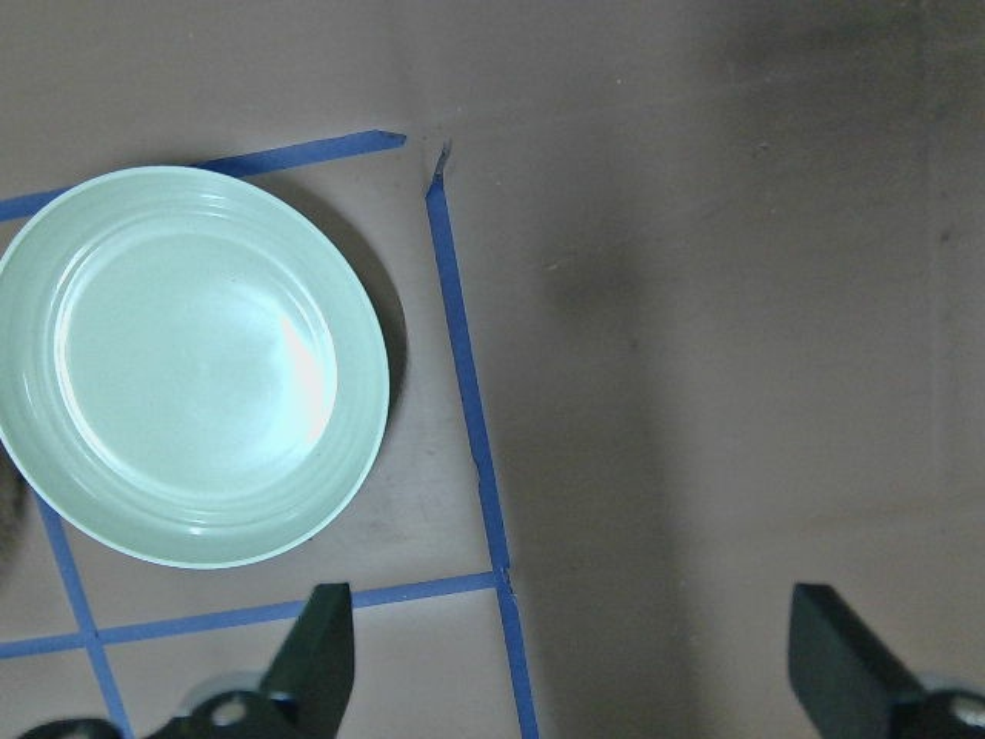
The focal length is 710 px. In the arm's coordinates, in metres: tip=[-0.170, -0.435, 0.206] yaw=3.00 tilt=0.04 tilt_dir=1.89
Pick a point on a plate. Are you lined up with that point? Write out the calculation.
Plate: pixel (196, 384)
Where the gripper would land: (516, 422)
Error right in the image ≈ -0.163 m
Error up in the image ≈ 0.024 m
Image right, in the arm's axes = (cos(yaw), sin(yaw)) = (cos(3.00), sin(3.00)) = (-0.990, 0.141)
Image up, in the arm's axes = (-sin(yaw), cos(yaw)) = (-0.141, -0.990)
Move = error right × image right + error up × image up = -0.163 × (-0.990, 0.141) + 0.024 × (-0.141, -0.990) = (0.158, -0.047) m
New position = tip + move = (-0.170, -0.435) + (0.158, -0.047) = (-0.012, -0.482) m
Distance to move = √(0.158² + (-0.047)²) = 0.165 m
Lined up (within 0.02 m)? 0.165 ≥ 0.02, so no
